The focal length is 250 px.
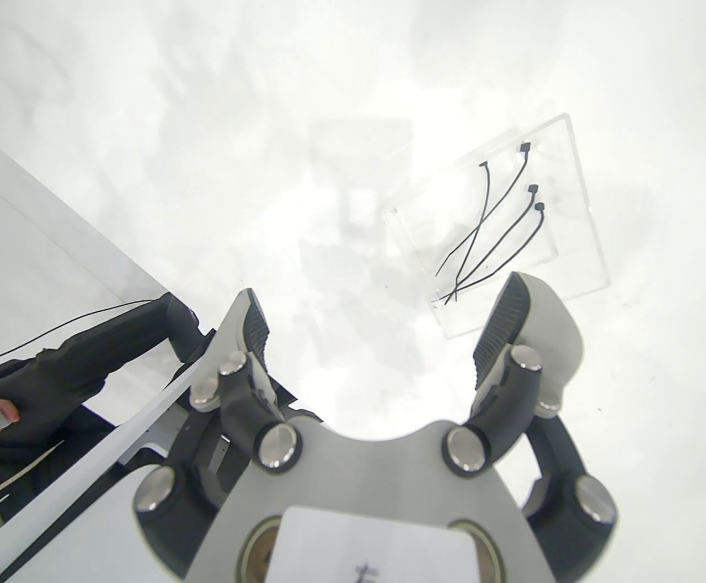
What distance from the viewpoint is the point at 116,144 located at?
176 millimetres

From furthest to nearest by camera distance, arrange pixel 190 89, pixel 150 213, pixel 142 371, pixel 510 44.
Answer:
pixel 142 371, pixel 150 213, pixel 190 89, pixel 510 44

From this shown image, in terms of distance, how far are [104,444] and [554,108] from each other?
597 mm

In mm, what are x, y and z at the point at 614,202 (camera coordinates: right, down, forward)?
(147, -43, 150)

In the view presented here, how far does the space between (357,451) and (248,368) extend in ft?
0.154

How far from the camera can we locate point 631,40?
122 millimetres

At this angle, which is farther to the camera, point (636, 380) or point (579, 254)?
point (636, 380)

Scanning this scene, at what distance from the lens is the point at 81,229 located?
101.9cm

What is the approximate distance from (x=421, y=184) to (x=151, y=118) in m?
0.187

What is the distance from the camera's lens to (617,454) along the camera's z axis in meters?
0.228

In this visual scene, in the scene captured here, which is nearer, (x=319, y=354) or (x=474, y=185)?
(x=474, y=185)

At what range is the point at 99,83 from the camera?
6.36 inches

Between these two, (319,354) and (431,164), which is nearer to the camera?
(431,164)

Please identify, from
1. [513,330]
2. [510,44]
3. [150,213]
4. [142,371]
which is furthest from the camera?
[142,371]

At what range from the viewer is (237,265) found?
20.2 cm

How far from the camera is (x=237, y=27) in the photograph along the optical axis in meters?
0.141

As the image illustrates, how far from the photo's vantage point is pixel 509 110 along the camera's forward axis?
0.140 metres

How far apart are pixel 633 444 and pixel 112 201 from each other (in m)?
0.487

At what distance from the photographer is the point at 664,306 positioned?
0.170 m

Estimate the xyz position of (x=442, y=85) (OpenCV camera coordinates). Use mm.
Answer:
(39, -106, 139)

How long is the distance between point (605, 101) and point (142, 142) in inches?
11.46

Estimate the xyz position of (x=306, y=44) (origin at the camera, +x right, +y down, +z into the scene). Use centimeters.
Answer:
(-3.8, -13.0, 14.1)

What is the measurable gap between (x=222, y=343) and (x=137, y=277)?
4.535 feet
